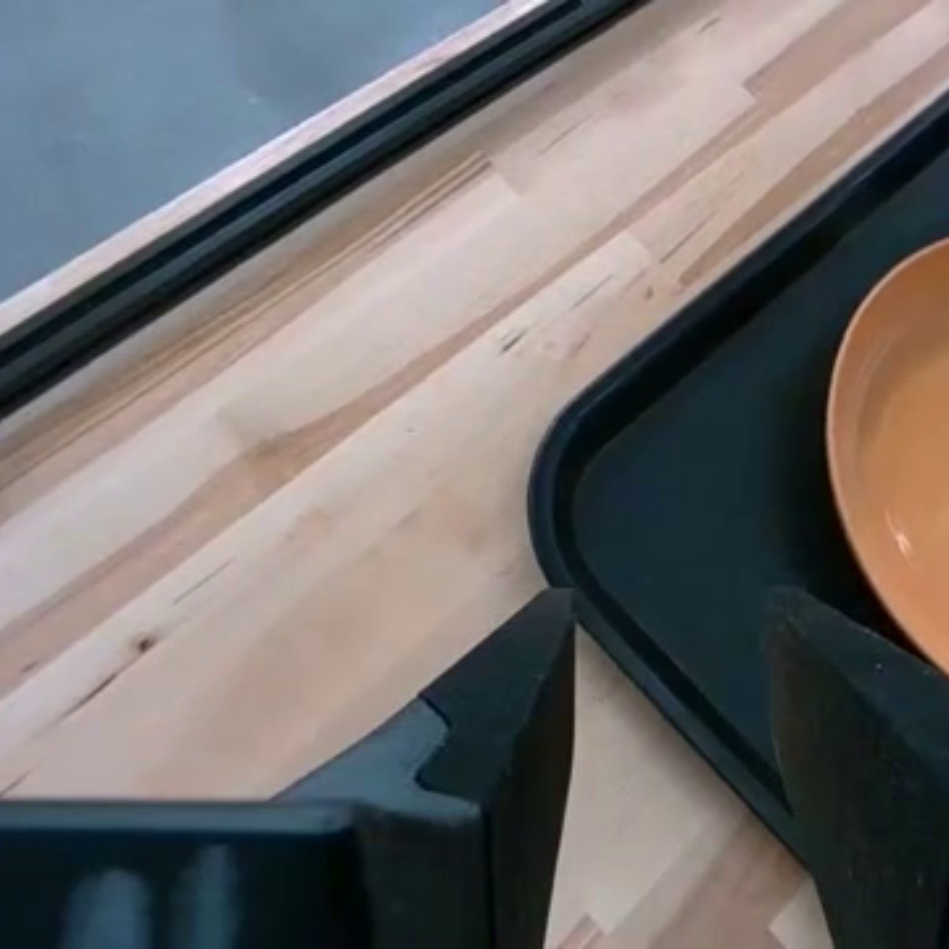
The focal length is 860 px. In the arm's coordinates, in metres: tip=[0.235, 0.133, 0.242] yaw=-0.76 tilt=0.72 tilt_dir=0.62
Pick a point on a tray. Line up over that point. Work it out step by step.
Tray: pixel (681, 488)
Spot straight below the gripper: (529, 748)
Gap right in the picture: about 0.066 m
Gap up in the picture: about 0.114 m
Picture right, in the arm's axes = (cos(yaw), sin(yaw)) = (cos(-0.76), sin(-0.76)) = (0.725, -0.689)
Picture up, in the arm's axes = (-sin(yaw), cos(yaw)) = (0.689, 0.725)
Move = gap right * picture right + gap up * picture up = 0.066 * (0.725, -0.689) + 0.114 * (0.689, 0.725) = (0.126, 0.037) m
Target = tip + move = (0.235, 0.133) + (0.126, 0.037) = (0.361, 0.170) m
Distance to move = sqrt(0.126^2 + 0.037^2) = 0.131 m
Lined up already (within 0.02 m)? 0.131 >= 0.02, so no
